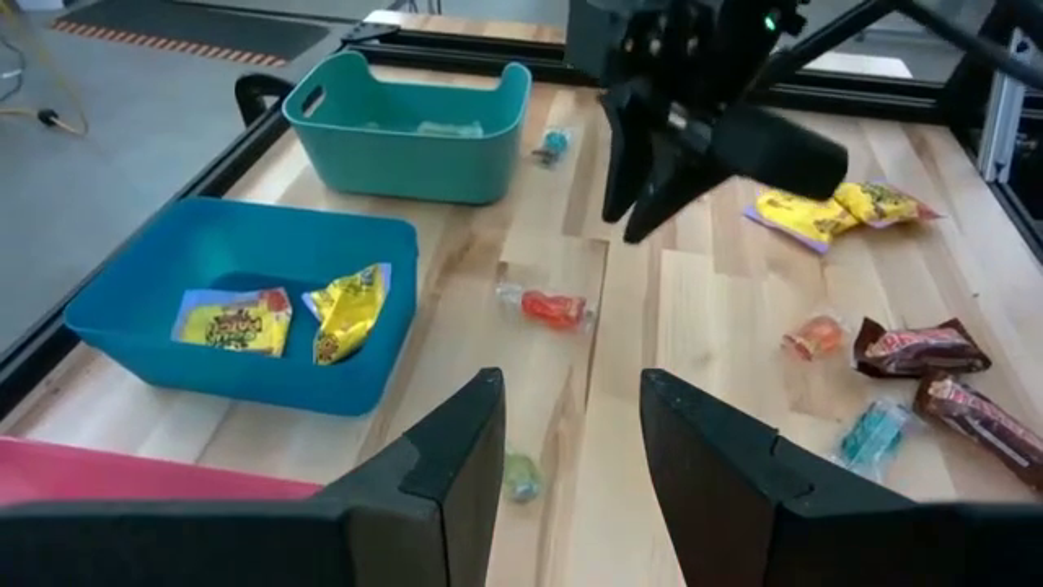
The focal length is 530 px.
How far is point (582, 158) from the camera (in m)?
0.536
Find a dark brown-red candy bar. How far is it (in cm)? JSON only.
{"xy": [897, 353], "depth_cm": 34.9}
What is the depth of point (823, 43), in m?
0.560
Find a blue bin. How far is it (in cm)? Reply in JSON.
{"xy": [222, 245], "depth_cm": 39.9}
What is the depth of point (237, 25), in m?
2.871
